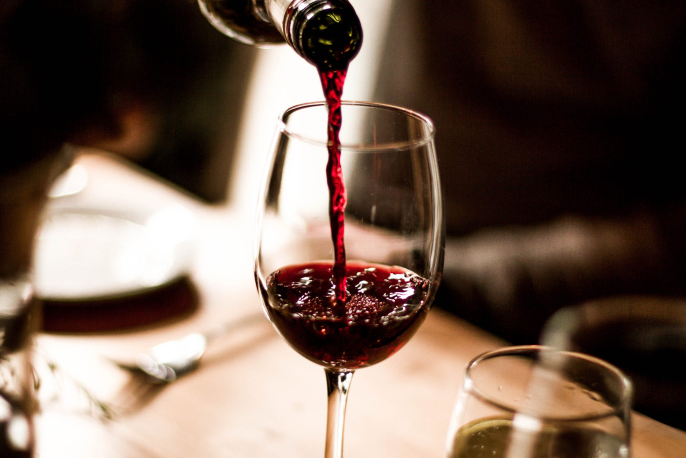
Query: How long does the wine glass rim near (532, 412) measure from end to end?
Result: 6.8 cm
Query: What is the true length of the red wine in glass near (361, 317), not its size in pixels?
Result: 7.6 cm
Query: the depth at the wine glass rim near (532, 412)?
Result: 35.9 cm
